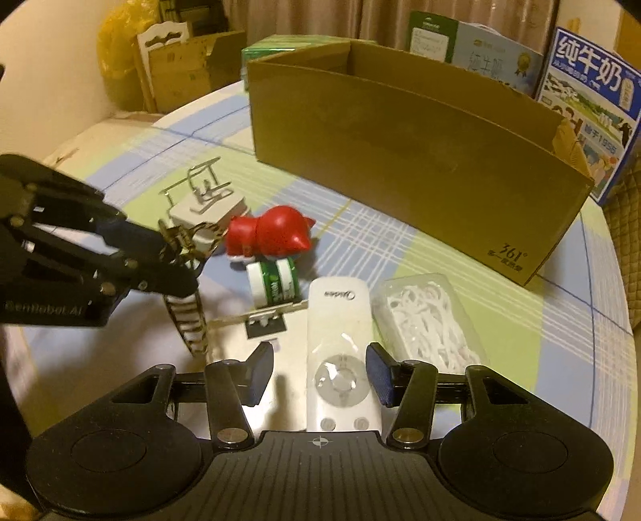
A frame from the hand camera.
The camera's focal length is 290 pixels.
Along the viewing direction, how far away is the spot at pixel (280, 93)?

Roughly 25.1 cm.

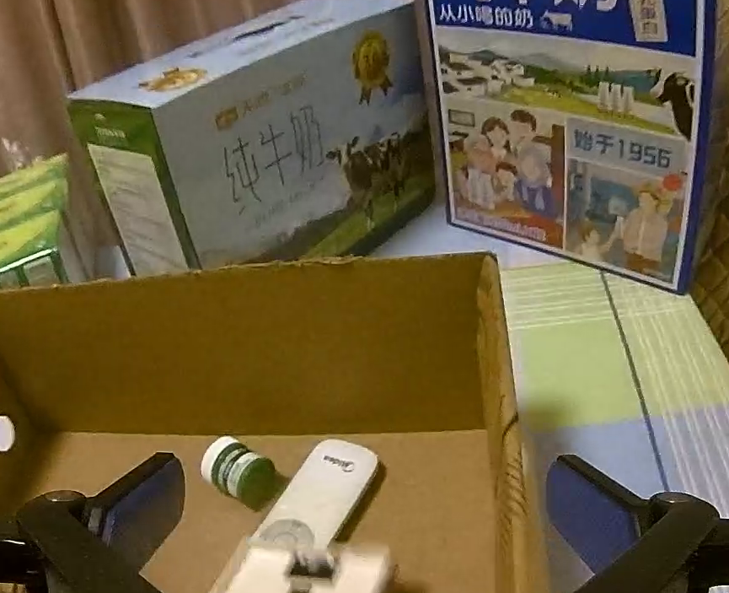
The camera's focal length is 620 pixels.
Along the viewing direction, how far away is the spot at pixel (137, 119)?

Roughly 36.0 cm.

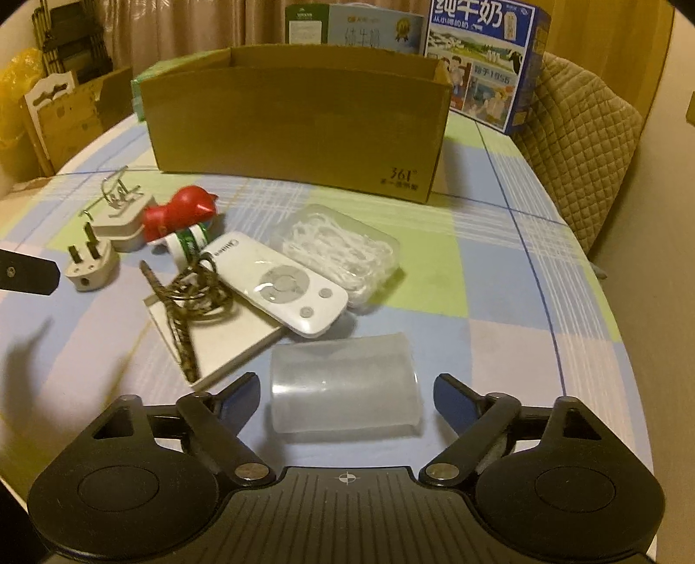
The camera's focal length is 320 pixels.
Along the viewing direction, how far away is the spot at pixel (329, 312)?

Roughly 18.9 cm.

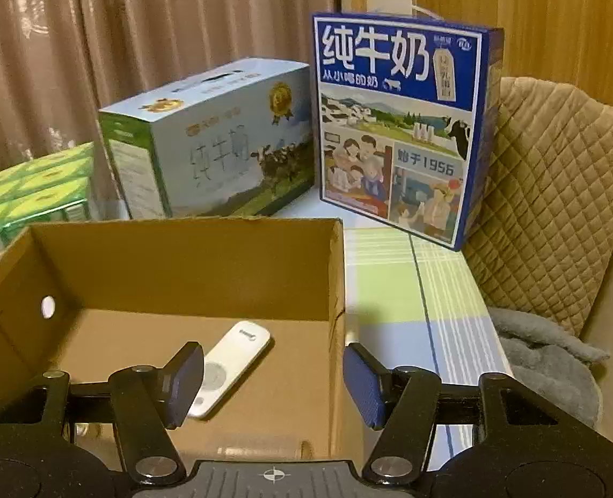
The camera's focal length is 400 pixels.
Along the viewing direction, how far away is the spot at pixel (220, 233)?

Roughly 35.1 cm.

